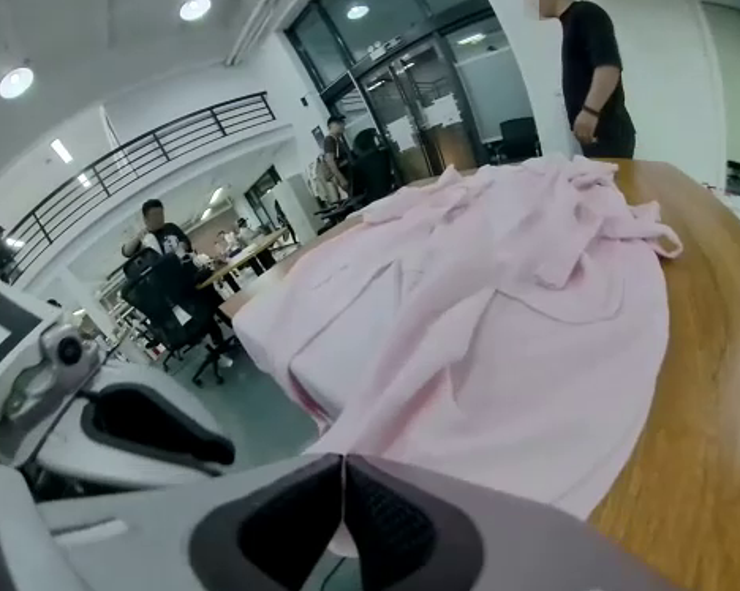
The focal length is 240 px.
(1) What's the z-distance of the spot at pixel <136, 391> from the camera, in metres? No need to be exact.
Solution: 0.10 m
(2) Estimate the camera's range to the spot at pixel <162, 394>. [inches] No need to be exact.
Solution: 4 in
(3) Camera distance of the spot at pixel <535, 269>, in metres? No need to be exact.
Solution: 0.20 m
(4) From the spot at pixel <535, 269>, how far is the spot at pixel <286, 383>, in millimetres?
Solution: 274 mm
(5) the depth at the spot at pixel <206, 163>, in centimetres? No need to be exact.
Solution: 393 cm
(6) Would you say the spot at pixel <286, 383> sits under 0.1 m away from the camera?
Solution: no
